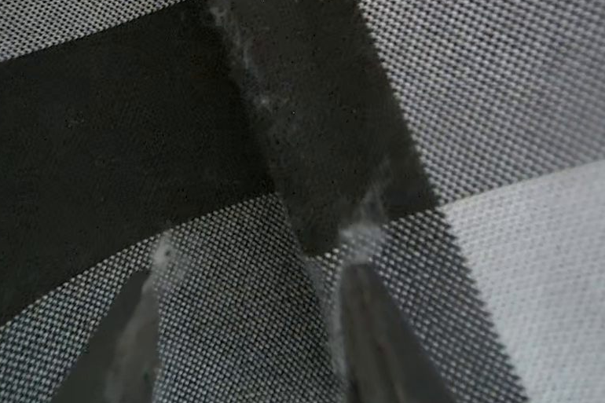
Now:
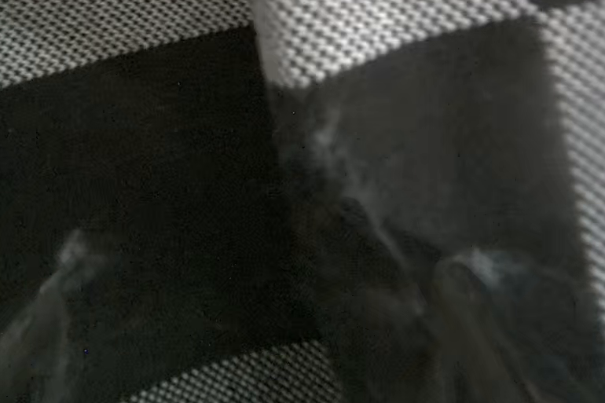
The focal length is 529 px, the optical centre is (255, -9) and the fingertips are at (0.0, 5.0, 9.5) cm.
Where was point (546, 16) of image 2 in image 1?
out of view
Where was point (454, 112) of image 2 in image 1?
[302, 1]
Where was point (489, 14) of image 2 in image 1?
out of view
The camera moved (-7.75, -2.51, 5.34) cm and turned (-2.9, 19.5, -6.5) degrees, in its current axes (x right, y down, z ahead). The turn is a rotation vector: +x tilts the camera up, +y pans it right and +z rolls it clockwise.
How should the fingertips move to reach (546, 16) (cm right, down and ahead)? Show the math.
Match in image 1: out of view, so can't triangulate
Depth ≈ 8.9 cm
Right of the camera = (x − centre x) × depth ÷ focal length = (546 − 255) × 8.9 ÷ 529 = 4.9 cm
Down from the camera = (y − centre y) × depth ÷ focal length = (16 − (-9)) × 8.9 ÷ 529 = 0.4 cm
From the fingertips = (right, down, depth) − fingertips = (4.9, 0.4, 8.9) − (0.0, 5.0, 9.5) = (4.9, -4.6, -0.6) cm
Between the fingers? no
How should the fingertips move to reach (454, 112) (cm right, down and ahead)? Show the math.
Match in image 1: (302, 1)
Lens distortion: small
Without the rotation = (302, 1) rotated by (2.9, -19.5, 6.5) degrees = (119, -31)
Parallax in x = 119 − 454 = -335 px
Pixels from centre = 119 − 255 = -136 px
Depth = (focal length × move right − pixels from centre × move ahead) ÷ parallax = (529 × (-7.75) − (-136) × 5.34) ÷ (-335) = (-4099.75 − (-726.24)) ÷ (-335) = -3373.51 ÷ (-335) = 10.1 cm
Right of the camera = (x − centre x) × depth ÷ focal length = (454 − 255) × 10.1 ÷ 529 = 3.8 cm
Down from the camera = (y − centre y) × depth ÷ focal length = (112 − (-9)) × 10.1 ÷ 529 = 2.3 cm
From the fingertips = (right, down, depth) − fingertips = (3.8, 2.3, 10.1) − (0.0, 5.0, 9.5) = (3.8, -2.7, 0.6) cm
Between the fingers? no
